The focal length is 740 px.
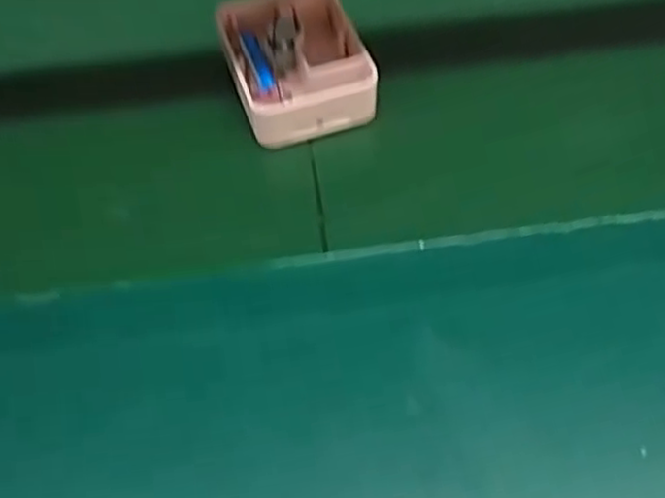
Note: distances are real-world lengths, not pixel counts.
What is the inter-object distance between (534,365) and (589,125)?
29.3 cm

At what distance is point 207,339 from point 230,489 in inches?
3.65

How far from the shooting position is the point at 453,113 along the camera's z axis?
0.66m

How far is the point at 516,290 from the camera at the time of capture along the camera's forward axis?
1.571ft

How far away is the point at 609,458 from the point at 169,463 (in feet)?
0.83

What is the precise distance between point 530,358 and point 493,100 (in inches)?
11.33

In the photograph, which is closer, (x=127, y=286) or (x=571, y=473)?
(x=571, y=473)

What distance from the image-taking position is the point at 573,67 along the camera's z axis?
2.120 ft

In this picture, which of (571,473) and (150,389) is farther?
(150,389)

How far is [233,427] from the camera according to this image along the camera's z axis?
0.45m

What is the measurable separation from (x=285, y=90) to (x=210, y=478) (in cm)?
28.8

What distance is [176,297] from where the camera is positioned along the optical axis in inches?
18.89

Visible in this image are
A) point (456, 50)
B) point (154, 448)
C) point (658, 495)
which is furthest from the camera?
point (456, 50)

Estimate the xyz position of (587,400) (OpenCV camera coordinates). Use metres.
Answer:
(0.149, 0.089, 0.434)

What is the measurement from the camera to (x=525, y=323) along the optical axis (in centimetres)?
46.4

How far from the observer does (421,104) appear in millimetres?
652

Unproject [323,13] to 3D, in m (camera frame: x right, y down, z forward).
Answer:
(-0.007, -0.193, 0.605)

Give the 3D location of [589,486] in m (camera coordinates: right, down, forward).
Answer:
(0.142, 0.131, 0.409)

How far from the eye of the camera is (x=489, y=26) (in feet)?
2.16

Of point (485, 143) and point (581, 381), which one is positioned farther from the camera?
point (485, 143)

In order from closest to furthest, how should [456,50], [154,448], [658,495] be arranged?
[658,495], [154,448], [456,50]

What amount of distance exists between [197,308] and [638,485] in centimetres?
27.9

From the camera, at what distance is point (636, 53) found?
63.2 cm
